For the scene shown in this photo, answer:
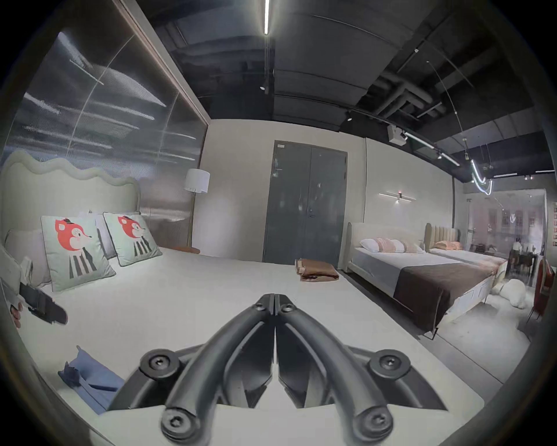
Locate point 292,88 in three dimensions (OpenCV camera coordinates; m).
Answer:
(0.203, -1.993, 1.889)

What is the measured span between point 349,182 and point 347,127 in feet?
4.202

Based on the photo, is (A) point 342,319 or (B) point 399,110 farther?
(B) point 399,110

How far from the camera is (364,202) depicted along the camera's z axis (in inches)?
117.82

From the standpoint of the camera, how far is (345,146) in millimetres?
2929

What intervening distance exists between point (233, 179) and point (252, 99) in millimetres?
1825

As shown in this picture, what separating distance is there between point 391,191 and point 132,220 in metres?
4.162

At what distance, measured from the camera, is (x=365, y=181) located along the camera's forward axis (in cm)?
297.3

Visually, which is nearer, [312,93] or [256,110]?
[312,93]

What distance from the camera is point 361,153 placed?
2.947m

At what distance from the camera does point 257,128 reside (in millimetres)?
2845

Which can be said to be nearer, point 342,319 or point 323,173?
point 342,319

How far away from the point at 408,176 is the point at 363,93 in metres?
2.405

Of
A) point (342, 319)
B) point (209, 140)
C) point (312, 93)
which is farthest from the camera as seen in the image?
point (209, 140)

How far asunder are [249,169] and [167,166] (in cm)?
143.5

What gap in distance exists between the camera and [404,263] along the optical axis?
5.245 ft

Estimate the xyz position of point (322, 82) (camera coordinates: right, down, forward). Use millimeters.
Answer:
(602, -1934, 1666)

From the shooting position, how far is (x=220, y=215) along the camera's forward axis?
285.9cm

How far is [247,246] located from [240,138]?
2.063m

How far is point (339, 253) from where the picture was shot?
3035 mm

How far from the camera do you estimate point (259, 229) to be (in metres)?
2.921

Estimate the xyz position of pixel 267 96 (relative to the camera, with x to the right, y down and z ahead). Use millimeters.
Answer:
(-227, -2659, 2794)

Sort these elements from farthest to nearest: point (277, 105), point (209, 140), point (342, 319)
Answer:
point (209, 140) → point (277, 105) → point (342, 319)
